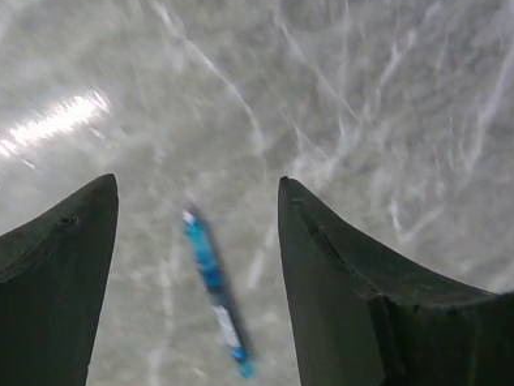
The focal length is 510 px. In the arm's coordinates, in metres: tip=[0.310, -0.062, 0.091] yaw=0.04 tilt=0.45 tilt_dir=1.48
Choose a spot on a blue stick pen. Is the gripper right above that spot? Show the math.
Blue stick pen: pixel (196, 228)
Spot straight below the gripper: (191, 90)
Offset right in the picture ≈ 0.001 m
Offset up in the picture ≈ -0.072 m
Picture right, in the arm's axes = (cos(yaw), sin(yaw)) = (cos(0.04), sin(0.04)) = (0.999, 0.040)
Picture up, in the arm's axes = (-sin(yaw), cos(yaw)) = (-0.040, 0.999)
Move = offset right · picture right + offset up · picture up = 0.001 · (0.999, 0.040) + (-0.072) · (-0.040, 0.999) = (0.004, -0.072) m
Target = tip + move = (0.310, -0.062) + (0.004, -0.072) = (0.314, -0.134) m
Distance to move = √(0.004² + (-0.072)²) = 0.072 m
Lined up (within 0.02 m)? 0.072 ≥ 0.02, so no
